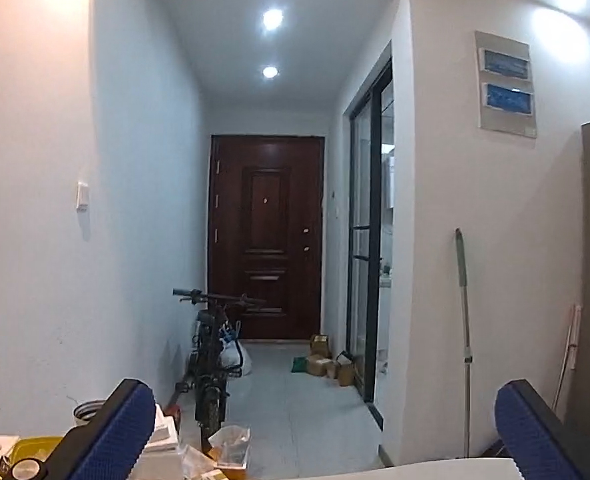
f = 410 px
Prompt: Let me know the depth of point 186,106.
Response: Somewhere near 2.93 m.

Prompt: does point 250,397 sit further than 7 m away from the lens
Response: No.

Prompt: Is point 284,321 nearer to the point the photo was taken from than point 498,304?
Response: No.

Prompt: Looking at this photo, what's the depth of point 371,459?
Response: It's 1.90 m away.

Prompt: Let me know the depth of point 108,153.
Response: Its depth is about 1.52 m.

